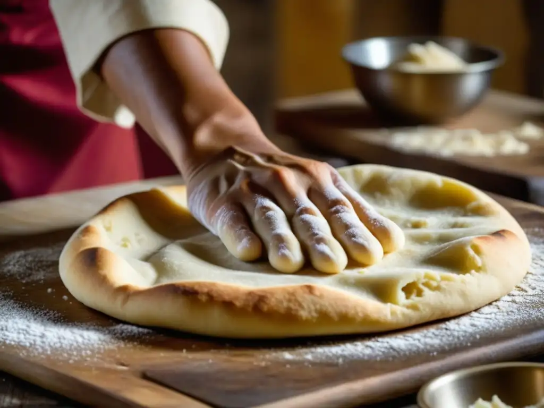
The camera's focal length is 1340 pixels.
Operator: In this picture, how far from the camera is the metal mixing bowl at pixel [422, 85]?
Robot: 146.9 cm.
